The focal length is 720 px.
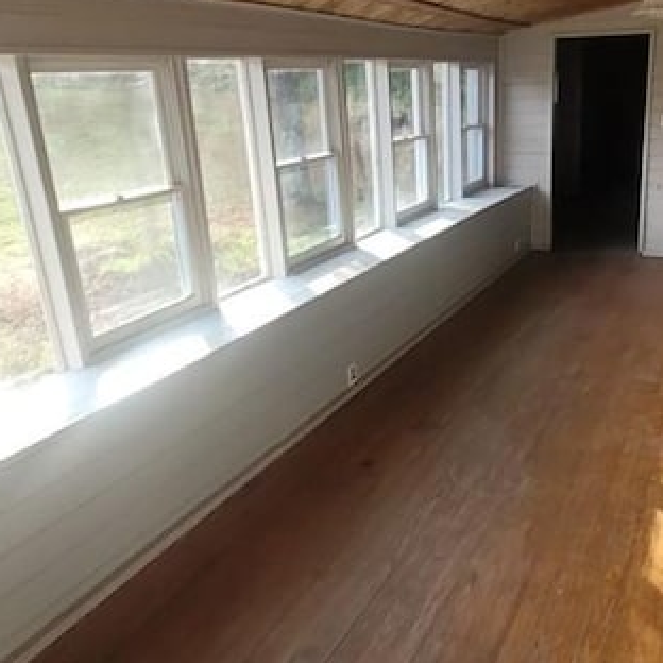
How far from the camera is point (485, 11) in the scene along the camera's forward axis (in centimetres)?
514

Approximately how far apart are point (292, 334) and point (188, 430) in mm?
765

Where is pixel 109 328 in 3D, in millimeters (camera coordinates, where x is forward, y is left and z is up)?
(2998, 852, 15)

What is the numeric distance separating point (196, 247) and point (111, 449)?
1.02 metres

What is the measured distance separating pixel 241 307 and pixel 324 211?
107cm

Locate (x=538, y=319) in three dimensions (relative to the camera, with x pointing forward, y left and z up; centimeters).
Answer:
(518, -156, 9)

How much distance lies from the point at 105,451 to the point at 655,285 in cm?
476

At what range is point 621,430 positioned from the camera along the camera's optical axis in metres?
3.55

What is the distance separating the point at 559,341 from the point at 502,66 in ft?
10.5

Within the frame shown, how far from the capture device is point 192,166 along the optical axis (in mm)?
3176

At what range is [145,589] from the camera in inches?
110

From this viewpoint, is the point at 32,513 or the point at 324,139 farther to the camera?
the point at 324,139

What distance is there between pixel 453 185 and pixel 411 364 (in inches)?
83.2

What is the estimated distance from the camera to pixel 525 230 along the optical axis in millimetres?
6898

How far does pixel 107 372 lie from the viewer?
285cm

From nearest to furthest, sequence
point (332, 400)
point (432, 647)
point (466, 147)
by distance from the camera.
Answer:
point (432, 647) < point (332, 400) < point (466, 147)

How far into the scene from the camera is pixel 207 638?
2510 millimetres

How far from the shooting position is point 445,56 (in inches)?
215

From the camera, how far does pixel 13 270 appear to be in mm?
2641

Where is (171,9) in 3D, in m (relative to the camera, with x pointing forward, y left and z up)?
(2.93, 0.61, 1.27)

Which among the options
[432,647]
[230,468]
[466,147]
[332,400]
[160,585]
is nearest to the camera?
[432,647]

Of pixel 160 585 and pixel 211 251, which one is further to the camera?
pixel 211 251

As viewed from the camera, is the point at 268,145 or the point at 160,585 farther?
the point at 268,145
